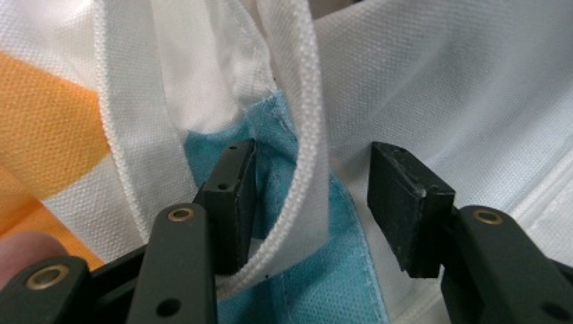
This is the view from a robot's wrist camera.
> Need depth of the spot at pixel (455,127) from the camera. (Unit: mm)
122 mm
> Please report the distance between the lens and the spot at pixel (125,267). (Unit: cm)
6.7 cm
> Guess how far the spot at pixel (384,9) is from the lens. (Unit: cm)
8.3 cm
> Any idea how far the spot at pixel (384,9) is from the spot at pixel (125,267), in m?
0.093 m
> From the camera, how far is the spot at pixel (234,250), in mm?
80 mm
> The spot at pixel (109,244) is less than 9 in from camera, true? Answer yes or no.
yes
